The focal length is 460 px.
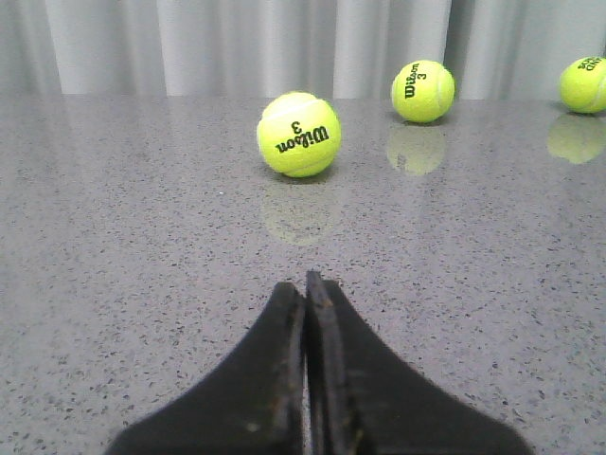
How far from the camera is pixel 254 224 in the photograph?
1.027 ft

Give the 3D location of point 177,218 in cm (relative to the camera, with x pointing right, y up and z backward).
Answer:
(-8.7, -0.8, -32.0)

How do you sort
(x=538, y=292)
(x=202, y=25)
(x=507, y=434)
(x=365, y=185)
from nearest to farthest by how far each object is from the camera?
(x=507, y=434)
(x=538, y=292)
(x=365, y=185)
(x=202, y=25)

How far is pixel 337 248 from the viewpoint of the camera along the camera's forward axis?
285 millimetres

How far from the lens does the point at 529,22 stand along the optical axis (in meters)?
0.63

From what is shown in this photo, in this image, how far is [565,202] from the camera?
1.133ft

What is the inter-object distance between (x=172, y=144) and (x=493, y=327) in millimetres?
346

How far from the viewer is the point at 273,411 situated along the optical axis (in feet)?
0.21

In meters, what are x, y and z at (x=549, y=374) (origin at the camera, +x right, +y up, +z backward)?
(0.103, -0.071, -0.196)

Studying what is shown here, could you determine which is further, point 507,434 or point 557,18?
point 557,18

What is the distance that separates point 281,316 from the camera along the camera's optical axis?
0.333 feet

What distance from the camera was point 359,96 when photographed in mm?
652

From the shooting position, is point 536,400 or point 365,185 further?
point 365,185

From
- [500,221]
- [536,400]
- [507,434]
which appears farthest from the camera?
[500,221]

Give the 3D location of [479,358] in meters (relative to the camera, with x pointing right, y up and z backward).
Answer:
(0.077, -0.066, -0.204)

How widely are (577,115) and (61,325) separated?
0.59m

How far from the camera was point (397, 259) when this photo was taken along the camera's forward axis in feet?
0.90

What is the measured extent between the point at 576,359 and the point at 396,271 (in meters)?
0.09

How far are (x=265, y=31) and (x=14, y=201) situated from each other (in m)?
0.38

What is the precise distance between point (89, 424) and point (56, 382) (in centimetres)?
2.9

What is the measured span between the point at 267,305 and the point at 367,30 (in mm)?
577

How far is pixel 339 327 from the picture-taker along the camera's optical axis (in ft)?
0.31

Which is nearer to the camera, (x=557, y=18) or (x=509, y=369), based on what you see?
(x=509, y=369)
